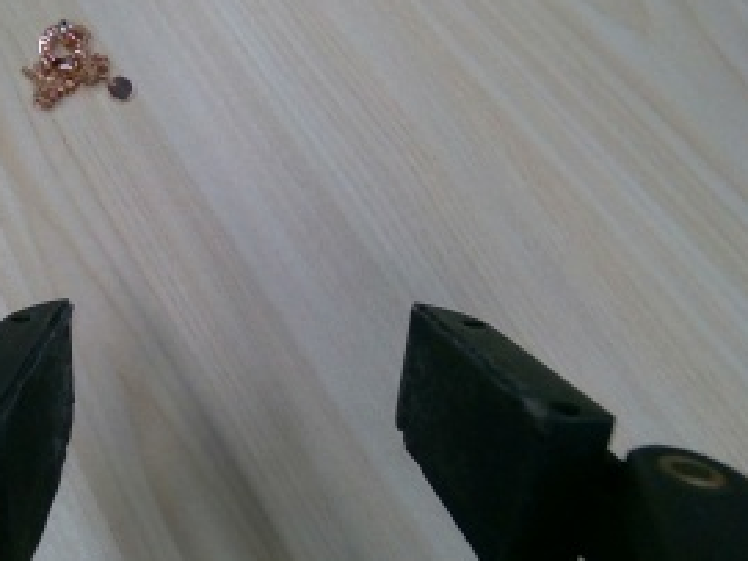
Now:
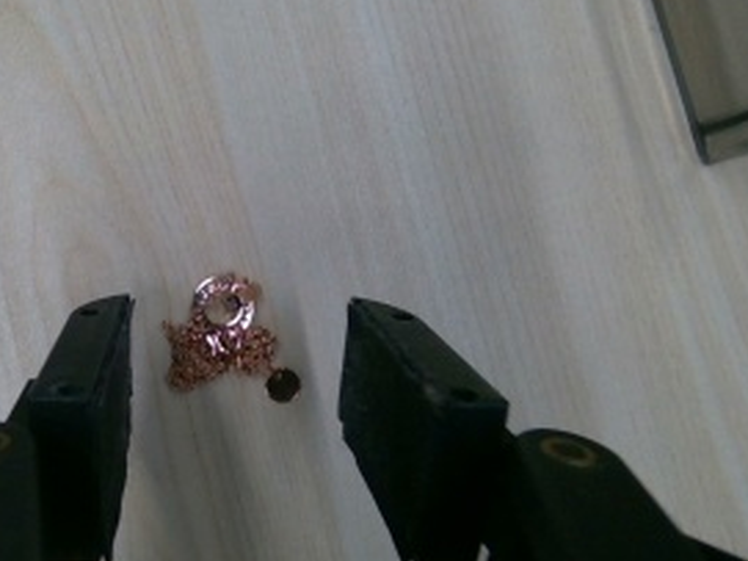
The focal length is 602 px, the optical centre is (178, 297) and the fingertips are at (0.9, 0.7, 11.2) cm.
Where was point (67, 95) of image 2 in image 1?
out of view
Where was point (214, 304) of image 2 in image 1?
[56, 44]
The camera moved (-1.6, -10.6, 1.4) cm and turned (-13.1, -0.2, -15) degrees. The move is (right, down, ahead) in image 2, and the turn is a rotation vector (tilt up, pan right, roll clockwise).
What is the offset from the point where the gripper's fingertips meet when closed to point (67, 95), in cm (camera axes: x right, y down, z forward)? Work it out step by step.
Match in image 1: out of view, so can't triangulate
Depth ≈ 12.1 cm
Right of the camera = (x - centre x) × depth / focal length = (67 - 178) × 12.1 / 602 = -2.2 cm
Down from the camera = (y - centre y) × depth / focal length = (95 - 297) × 12.1 / 602 = -4.1 cm
Offset = (right, down, depth) - fingertips = (-2.2, -4.1, 12.1) - (0.9, 0.7, 11.2) = (-3.1, -4.8, 0.9) cm
Would the fingertips close on that exact spot? no
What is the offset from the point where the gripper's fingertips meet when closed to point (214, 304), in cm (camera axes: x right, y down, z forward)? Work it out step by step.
Match in image 1: (56, 44)
Lens distortion: small
Corrected for the turn = (56, 44) rotated by (13.1, 0.2, 15) degrees = (140, -165)
Parallax in y = -165 - 304 = -469 px
Pixels from centre = -165 - 297 = -462 px
Depth = (focal length × move down - pixels from centre × move ahead) / parallax = (602 × (-10.6) - (-462) × 1.4) / (-469) = (-6381.2 - (-646.8)) / (-469) = -5734.4 / (-469) = 12.2 cm
Right of the camera = (x - centre x) × depth / focal length = (214 - 178) × 12.2 / 602 = 0.7 cm
Down from the camera = (y - centre y) × depth / focal length = (304 - 297) × 12.2 / 602 = 0.1 cm
Offset = (right, down, depth) - fingertips = (0.7, 0.1, 12.2) - (0.9, 0.7, 11.2) = (-0.2, -0.6, 1.0) cm
Would the fingertips close on that exact spot? maybe
